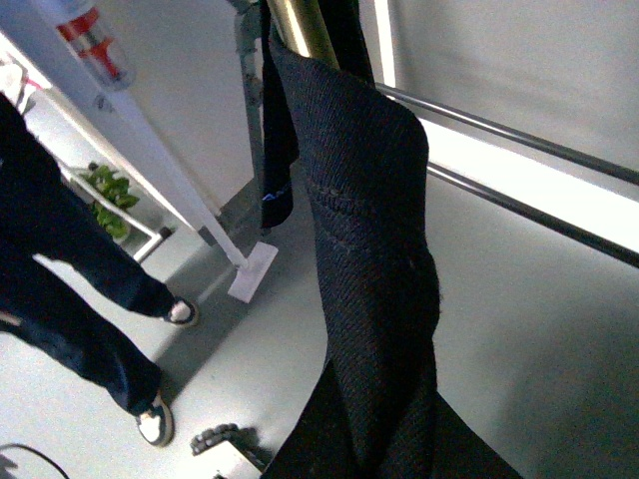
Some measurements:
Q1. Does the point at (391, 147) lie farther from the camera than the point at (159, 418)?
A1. no

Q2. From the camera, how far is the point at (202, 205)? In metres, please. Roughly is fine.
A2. 1.2 m

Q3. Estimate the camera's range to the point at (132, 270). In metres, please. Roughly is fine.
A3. 1.3 m

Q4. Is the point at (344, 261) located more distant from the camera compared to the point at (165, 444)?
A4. no

